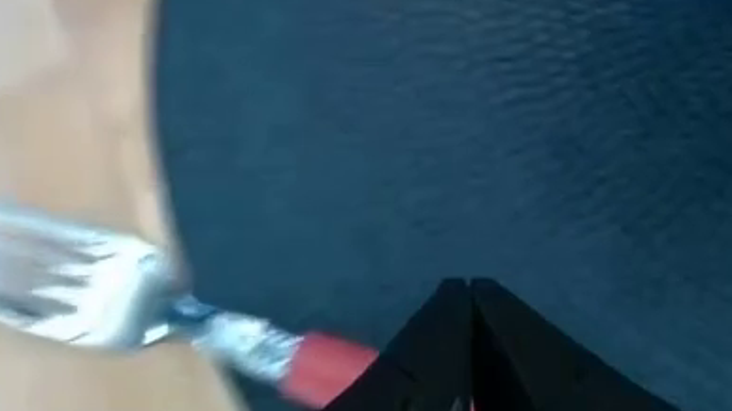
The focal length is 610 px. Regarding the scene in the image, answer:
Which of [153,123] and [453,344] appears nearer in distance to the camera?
[453,344]

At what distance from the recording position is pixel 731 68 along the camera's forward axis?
0.13m

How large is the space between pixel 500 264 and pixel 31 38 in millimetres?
146

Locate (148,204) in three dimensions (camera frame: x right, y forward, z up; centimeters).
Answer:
(-5.4, 15.7, 0.0)

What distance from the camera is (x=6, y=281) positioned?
0.524 feet

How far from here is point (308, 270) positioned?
142mm

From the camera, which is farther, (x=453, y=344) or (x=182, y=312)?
(x=182, y=312)

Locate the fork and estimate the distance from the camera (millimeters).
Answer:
(91,296), 152 millimeters

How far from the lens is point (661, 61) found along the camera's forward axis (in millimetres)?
136

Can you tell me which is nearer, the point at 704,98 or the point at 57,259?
the point at 704,98

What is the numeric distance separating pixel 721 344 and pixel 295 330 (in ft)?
0.30

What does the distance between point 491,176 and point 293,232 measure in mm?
48

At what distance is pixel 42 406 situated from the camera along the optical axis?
151 mm

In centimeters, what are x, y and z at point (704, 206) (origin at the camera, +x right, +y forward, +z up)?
(7.4, 12.7, 0.0)

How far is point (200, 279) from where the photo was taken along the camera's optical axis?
0.485ft

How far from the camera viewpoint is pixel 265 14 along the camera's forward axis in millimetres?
161

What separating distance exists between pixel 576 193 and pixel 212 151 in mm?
89

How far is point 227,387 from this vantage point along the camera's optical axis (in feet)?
0.47
